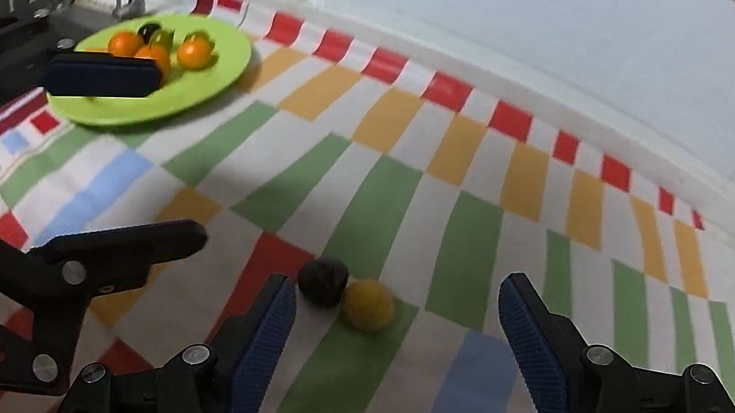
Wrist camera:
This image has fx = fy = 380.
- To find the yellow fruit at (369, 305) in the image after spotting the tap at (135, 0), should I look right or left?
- right
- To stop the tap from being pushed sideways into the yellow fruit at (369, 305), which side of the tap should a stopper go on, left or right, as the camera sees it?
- right
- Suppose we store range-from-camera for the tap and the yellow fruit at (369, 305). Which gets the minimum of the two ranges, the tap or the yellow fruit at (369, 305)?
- the yellow fruit
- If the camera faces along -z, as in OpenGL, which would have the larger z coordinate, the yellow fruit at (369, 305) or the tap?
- the yellow fruit
